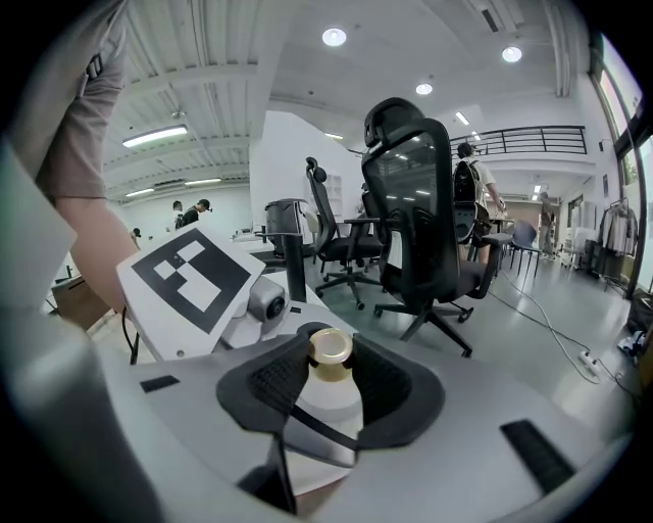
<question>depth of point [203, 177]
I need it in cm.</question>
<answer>348.8 centimetres</answer>
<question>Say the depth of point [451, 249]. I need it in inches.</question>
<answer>17.8 inches</answer>
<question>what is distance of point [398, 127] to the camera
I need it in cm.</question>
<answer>41.0 centimetres</answer>
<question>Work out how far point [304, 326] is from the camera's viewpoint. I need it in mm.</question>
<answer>130 millimetres</answer>
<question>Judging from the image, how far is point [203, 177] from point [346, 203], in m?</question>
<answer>4.334 metres</answer>
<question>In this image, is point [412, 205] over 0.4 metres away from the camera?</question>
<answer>yes</answer>
